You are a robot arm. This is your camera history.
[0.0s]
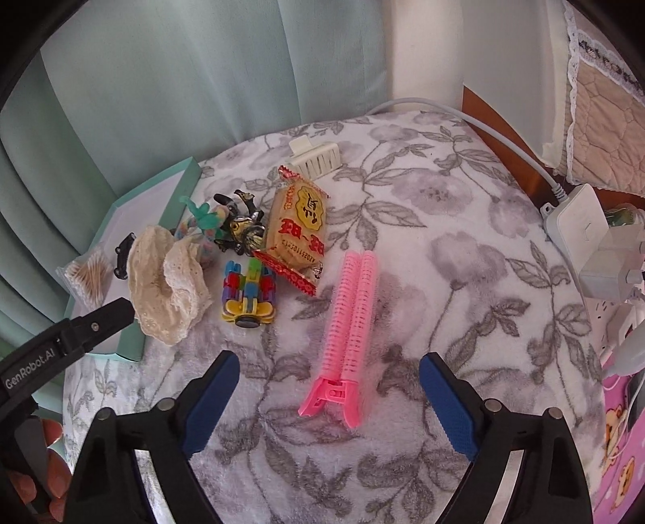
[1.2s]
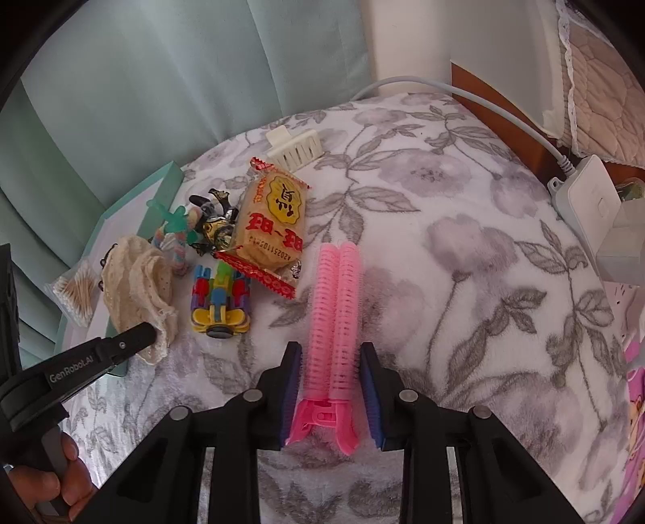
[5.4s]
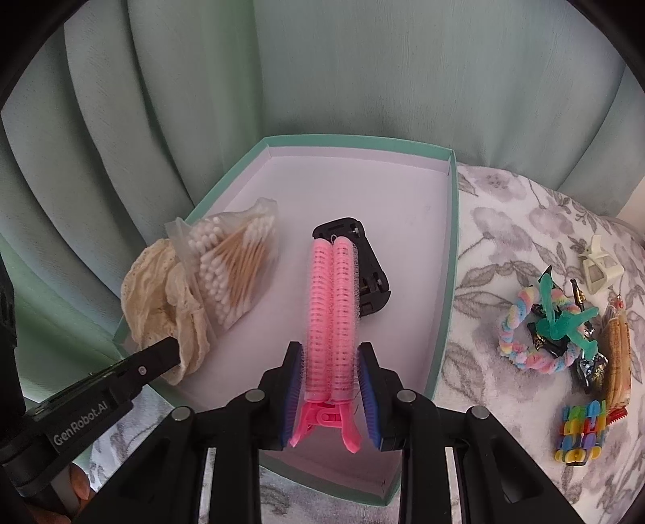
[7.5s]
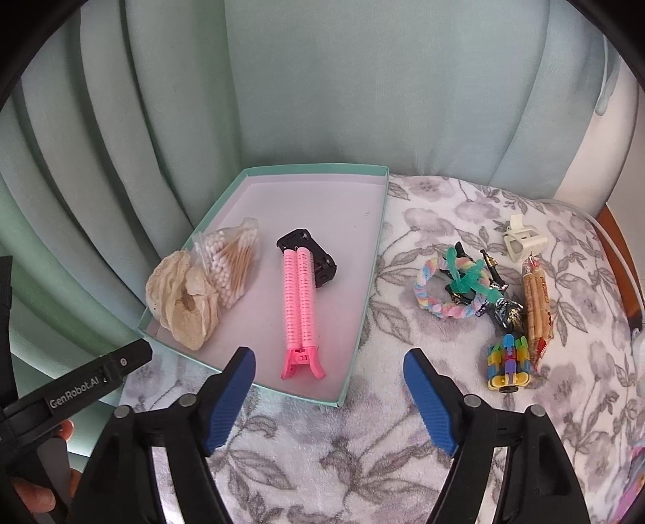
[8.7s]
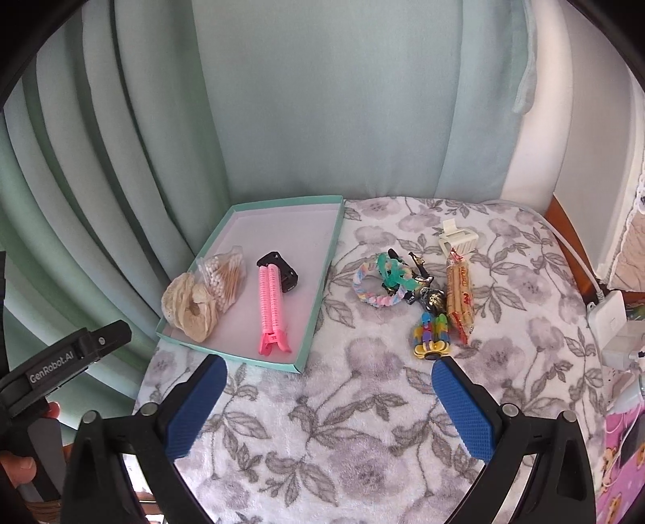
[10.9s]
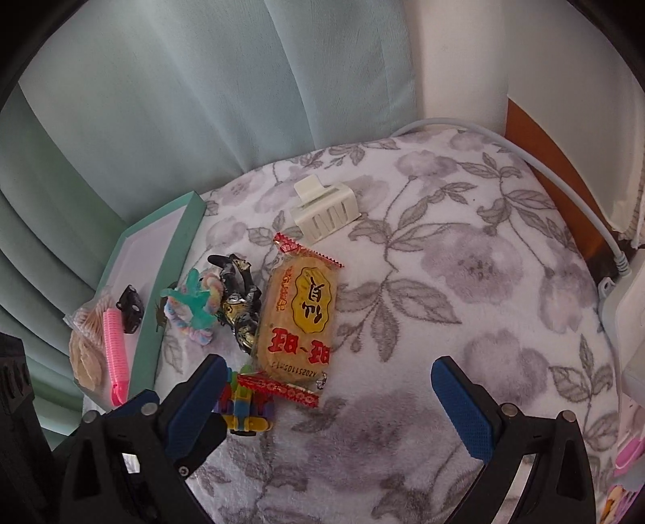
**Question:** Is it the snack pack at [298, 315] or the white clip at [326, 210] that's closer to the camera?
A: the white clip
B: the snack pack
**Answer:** B: the snack pack

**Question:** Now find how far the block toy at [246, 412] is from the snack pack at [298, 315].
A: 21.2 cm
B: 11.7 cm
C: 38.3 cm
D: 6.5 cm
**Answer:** D: 6.5 cm

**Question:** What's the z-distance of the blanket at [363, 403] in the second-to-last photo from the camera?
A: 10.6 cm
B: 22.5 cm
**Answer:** B: 22.5 cm

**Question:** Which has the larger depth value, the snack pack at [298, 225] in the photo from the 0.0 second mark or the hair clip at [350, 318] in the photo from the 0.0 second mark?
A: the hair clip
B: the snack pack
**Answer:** B: the snack pack

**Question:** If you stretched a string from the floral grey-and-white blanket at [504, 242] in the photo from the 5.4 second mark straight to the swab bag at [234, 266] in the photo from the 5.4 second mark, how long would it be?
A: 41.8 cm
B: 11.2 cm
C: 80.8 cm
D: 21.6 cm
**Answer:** D: 21.6 cm

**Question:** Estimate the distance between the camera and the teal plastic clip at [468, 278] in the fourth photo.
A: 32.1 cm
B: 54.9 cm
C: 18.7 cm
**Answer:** C: 18.7 cm

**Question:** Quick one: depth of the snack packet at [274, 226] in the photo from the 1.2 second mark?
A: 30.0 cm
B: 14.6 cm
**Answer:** B: 14.6 cm

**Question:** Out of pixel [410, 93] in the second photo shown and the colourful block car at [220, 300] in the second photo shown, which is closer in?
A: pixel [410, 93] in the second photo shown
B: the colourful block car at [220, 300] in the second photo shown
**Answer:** B: the colourful block car at [220, 300] in the second photo shown

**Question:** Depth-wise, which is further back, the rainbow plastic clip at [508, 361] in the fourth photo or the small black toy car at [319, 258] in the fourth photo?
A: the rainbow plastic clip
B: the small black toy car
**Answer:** B: the small black toy car

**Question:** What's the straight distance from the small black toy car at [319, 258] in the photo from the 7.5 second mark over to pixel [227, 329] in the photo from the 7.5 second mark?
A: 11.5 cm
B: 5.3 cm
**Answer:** A: 11.5 cm

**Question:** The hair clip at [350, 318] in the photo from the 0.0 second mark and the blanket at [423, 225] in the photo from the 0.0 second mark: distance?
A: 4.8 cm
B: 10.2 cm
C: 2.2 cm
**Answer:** B: 10.2 cm

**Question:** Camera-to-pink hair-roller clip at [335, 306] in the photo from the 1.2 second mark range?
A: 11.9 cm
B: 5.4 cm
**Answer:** A: 11.9 cm

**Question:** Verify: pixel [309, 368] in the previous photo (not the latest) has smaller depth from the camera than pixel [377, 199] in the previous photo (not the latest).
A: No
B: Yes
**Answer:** B: Yes

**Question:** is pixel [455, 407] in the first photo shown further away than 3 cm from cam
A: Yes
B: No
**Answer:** A: Yes

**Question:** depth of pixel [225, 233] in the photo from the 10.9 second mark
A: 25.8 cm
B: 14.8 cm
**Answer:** A: 25.8 cm

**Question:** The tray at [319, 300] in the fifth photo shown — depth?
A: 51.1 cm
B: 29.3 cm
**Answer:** B: 29.3 cm

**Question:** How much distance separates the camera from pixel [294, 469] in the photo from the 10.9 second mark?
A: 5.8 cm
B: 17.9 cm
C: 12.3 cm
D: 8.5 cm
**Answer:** C: 12.3 cm

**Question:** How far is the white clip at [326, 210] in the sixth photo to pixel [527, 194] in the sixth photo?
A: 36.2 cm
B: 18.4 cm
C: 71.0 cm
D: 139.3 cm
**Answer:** B: 18.4 cm

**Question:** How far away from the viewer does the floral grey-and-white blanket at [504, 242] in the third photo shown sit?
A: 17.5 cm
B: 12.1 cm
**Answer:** A: 17.5 cm

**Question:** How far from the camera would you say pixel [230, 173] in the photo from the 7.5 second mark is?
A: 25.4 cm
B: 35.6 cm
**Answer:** B: 35.6 cm

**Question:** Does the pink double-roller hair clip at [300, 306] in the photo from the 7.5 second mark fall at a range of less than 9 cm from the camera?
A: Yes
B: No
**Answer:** B: No

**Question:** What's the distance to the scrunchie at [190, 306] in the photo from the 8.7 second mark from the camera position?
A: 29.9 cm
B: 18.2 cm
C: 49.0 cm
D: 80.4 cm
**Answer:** A: 29.9 cm

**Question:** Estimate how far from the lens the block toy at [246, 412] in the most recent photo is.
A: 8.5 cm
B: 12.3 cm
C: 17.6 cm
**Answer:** B: 12.3 cm

